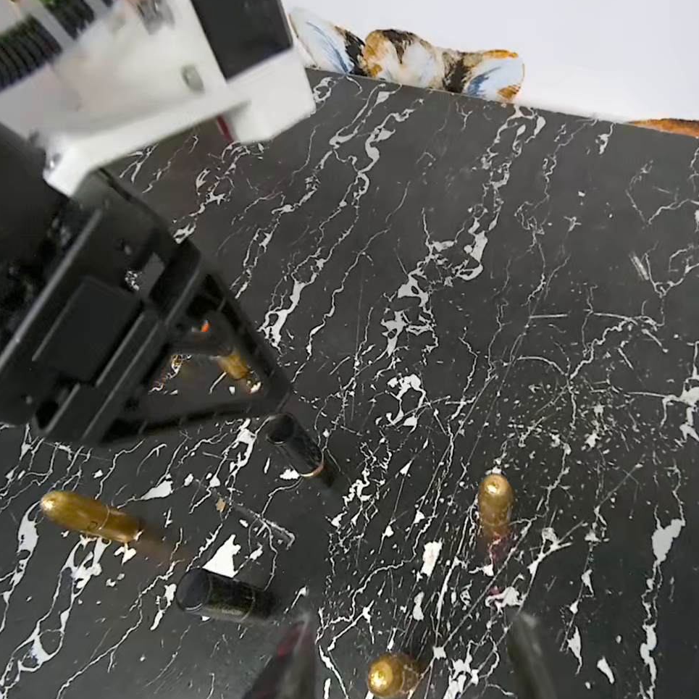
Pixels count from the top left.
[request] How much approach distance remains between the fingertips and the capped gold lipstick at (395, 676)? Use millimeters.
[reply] 76
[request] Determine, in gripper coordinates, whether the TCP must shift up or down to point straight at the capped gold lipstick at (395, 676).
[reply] down
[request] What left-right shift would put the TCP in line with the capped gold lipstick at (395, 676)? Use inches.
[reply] 0.4 left
